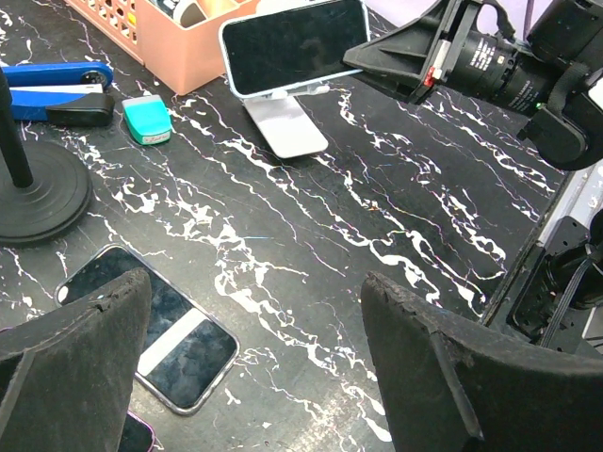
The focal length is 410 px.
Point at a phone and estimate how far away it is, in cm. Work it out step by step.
Position in the image: (286, 46)
Opposite edges: (224, 62), (369, 31)
Apparent span = √((369 - 224)² + (62 - 31)²) = 148 px
True span ≈ 15.3 cm
Depth = focal length × true span / apparent span = 410 × 15.3 / 148 = 42.4 cm
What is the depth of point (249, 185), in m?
0.44
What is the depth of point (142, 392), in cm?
31.7
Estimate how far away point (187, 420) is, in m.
0.31
